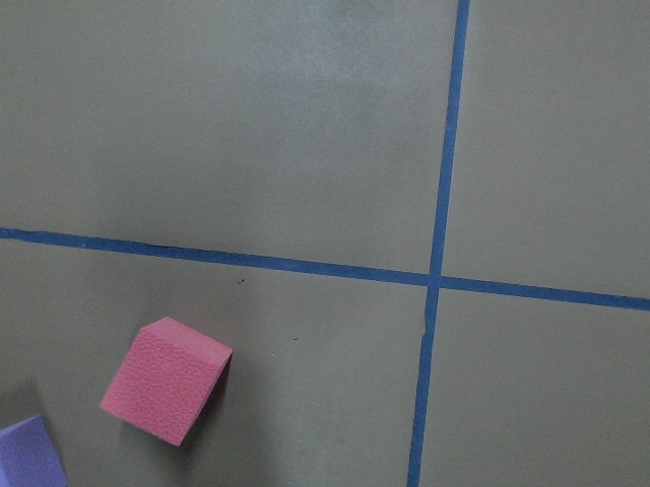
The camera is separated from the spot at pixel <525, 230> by 15 inches.
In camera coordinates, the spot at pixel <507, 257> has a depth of 15 inches.
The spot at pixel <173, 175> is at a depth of 15 inches.
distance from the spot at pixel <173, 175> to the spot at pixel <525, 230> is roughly 12 inches
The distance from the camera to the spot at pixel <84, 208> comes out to 15 inches.
